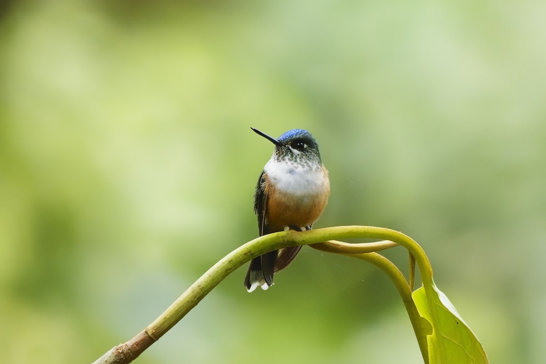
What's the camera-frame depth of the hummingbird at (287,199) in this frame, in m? 0.326 m
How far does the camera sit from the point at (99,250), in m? 0.452 m
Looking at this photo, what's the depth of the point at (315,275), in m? 0.414 m
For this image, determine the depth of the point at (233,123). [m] 0.458 m
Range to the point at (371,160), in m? 0.451 m
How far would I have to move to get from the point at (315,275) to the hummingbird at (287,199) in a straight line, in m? 0.100 m
